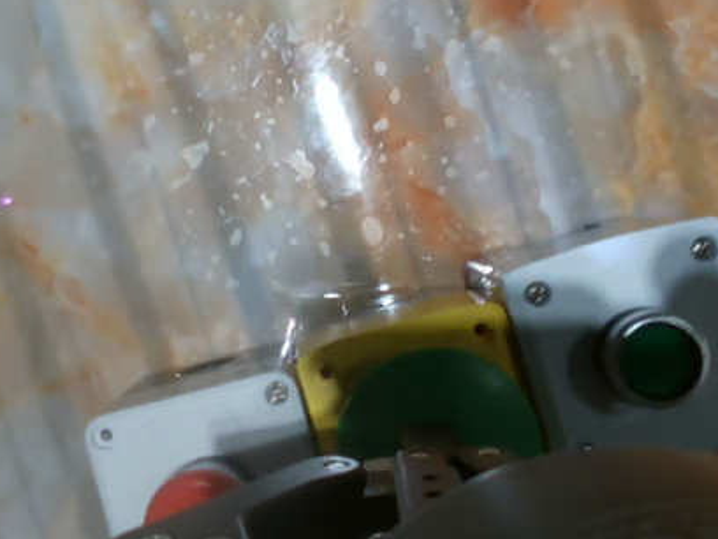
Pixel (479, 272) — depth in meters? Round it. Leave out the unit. 0.32
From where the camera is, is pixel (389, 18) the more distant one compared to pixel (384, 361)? yep
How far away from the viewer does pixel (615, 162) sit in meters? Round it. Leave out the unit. 0.33
